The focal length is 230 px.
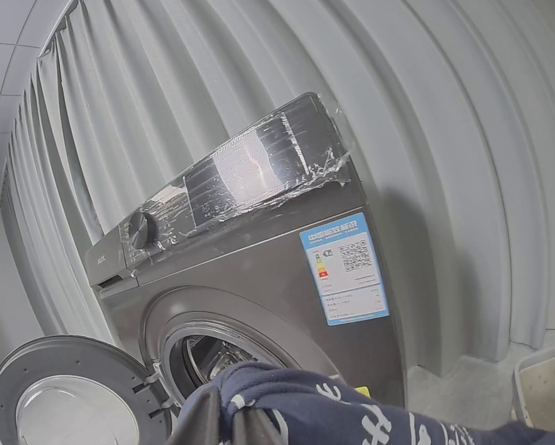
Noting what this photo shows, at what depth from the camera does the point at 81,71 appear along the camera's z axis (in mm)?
1064

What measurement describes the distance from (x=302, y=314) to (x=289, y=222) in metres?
0.110

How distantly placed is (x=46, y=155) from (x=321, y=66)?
1741 mm

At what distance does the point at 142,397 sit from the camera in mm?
362

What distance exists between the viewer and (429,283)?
0.715 m

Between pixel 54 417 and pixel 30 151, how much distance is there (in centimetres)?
207.4

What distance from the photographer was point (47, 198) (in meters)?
1.162

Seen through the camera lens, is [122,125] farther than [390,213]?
Yes

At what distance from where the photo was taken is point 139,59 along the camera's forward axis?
37.74 inches

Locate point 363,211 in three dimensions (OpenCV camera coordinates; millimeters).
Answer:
(85, -13, 232)

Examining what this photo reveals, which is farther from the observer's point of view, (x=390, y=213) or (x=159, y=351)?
(x=390, y=213)

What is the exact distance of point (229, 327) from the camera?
0.322 m

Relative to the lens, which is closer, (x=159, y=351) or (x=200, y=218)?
(x=200, y=218)

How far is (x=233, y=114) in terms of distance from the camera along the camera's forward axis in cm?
85.9

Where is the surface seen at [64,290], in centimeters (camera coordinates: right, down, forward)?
(-168.0, 48.9, 129.8)

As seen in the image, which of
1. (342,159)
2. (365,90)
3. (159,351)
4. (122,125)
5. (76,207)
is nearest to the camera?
(342,159)

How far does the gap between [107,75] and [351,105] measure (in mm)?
1271

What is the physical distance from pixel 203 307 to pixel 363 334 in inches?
9.25

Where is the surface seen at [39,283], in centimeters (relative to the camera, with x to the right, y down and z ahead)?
(-234.8, 51.3, 149.6)

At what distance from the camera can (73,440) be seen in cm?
22.3

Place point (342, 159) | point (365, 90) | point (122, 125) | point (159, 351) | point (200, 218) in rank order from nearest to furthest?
point (342, 159), point (200, 218), point (159, 351), point (365, 90), point (122, 125)

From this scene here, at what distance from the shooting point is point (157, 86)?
97.8cm

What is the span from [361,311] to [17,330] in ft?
14.468
